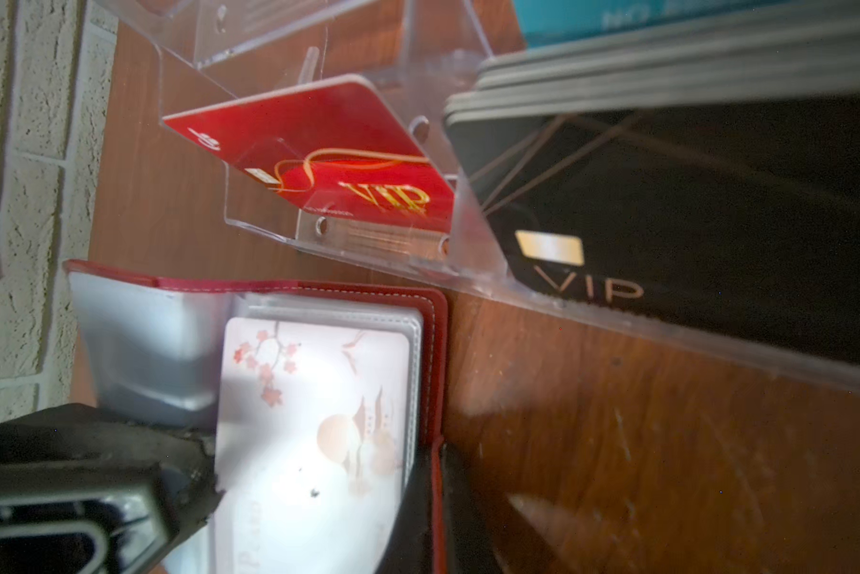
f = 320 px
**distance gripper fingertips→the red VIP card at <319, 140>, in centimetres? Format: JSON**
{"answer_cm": 8.6}

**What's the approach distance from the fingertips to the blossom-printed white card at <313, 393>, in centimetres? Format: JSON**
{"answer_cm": 1.3}

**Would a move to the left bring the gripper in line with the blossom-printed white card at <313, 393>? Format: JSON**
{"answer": true}

